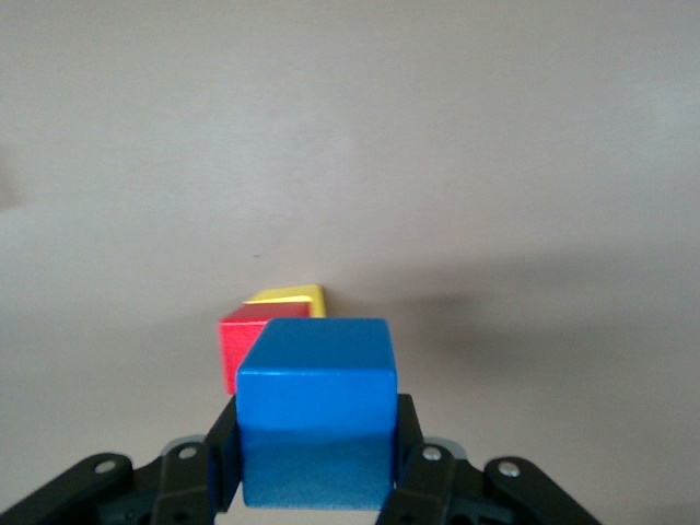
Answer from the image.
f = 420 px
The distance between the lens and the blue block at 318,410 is 13 cm.
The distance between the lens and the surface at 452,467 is 11 cm.
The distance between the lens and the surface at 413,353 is 35 cm.
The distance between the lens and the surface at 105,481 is 10 cm.
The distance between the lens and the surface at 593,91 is 31 cm.
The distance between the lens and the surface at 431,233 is 34 cm.
